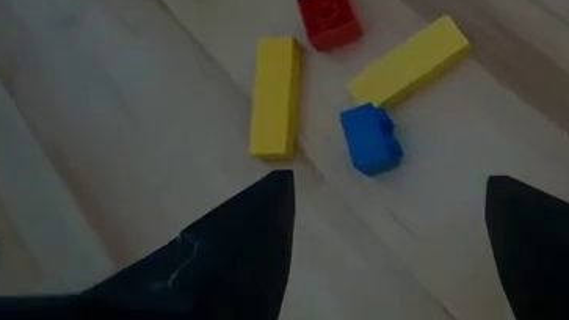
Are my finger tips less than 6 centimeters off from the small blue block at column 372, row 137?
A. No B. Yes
A
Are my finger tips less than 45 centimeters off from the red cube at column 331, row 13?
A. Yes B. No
A
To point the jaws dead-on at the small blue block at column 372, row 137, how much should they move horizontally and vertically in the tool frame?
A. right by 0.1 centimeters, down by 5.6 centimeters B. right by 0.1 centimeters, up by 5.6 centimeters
A
